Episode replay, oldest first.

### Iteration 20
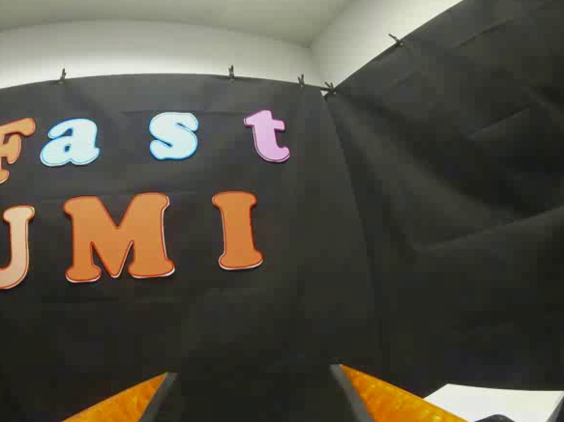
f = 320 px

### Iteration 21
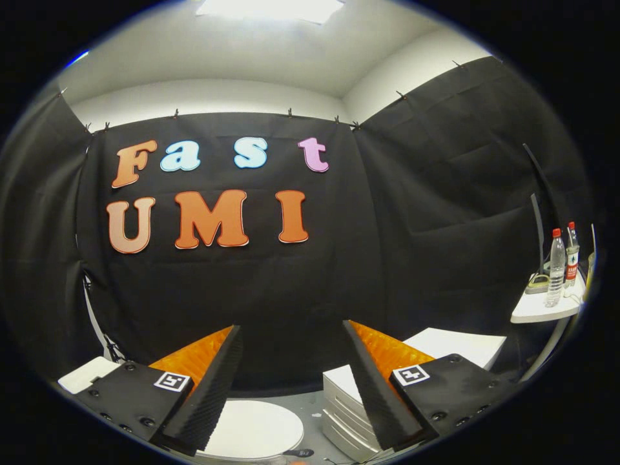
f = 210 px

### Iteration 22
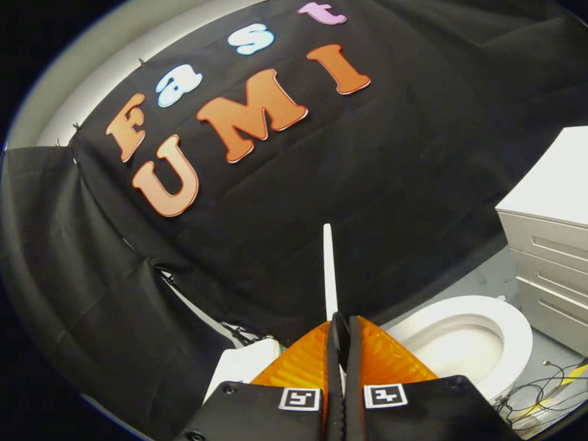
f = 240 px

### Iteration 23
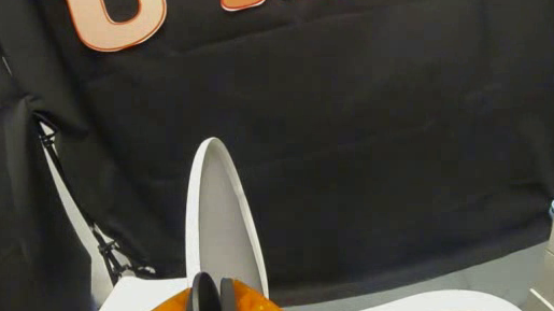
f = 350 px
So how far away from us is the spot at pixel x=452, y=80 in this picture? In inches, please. Estimated at 40.9 in.
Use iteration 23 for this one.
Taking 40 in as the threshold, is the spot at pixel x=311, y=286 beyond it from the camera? Yes.
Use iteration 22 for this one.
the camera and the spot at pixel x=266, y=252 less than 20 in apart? No.
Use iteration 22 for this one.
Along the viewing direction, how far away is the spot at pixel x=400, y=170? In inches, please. 39.3 in.
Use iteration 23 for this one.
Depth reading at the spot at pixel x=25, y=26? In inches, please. I'd estimate 31.3 in.
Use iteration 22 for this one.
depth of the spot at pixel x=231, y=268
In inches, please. The camera is 45.0 in from the spot at pixel x=231, y=268.
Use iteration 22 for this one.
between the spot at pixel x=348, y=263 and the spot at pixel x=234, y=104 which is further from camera The farther one is the spot at pixel x=348, y=263.
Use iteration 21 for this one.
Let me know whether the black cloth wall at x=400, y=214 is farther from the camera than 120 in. No.
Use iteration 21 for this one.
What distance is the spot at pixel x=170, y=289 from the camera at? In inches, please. It's about 35.7 in away.
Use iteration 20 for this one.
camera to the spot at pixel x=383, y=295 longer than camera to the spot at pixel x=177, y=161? Yes.
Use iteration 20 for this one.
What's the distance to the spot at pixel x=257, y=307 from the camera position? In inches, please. The depth is 45.5 in.
